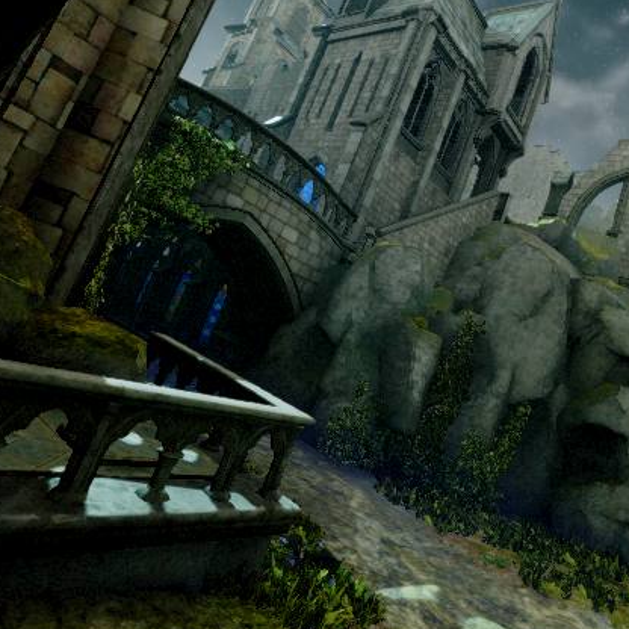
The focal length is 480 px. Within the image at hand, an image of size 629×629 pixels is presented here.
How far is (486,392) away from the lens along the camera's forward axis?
14273 millimetres

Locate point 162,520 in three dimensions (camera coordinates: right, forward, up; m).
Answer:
(-1.23, 4.49, -1.69)

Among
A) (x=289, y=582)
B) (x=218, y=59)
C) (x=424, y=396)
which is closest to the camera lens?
(x=289, y=582)

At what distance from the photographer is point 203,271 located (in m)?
21.8

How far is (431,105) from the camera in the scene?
75.4ft

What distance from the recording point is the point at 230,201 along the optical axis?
44.1ft

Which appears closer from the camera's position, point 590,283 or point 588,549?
point 588,549

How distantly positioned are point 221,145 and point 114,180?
5361 millimetres

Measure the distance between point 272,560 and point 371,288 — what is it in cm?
1027

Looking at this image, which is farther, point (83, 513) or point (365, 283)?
point (365, 283)

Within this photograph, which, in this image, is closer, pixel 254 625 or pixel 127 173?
pixel 254 625

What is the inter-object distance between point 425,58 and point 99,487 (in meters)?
21.9

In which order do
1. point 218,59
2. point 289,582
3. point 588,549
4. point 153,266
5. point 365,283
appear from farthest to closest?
point 218,59 → point 153,266 → point 365,283 → point 588,549 → point 289,582

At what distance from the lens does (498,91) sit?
24.8 meters

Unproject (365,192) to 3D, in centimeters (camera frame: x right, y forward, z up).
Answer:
(223, 2026, 530)

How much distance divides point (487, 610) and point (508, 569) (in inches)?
91.3

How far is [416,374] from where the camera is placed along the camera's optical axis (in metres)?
14.0

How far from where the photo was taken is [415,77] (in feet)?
67.2

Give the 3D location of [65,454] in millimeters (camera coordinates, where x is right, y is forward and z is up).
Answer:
(-2210, 4911, -1224)

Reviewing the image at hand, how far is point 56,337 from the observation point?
625cm

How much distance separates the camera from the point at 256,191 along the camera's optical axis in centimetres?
1388

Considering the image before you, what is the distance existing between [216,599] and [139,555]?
1.02 m

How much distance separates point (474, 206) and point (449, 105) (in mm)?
5345
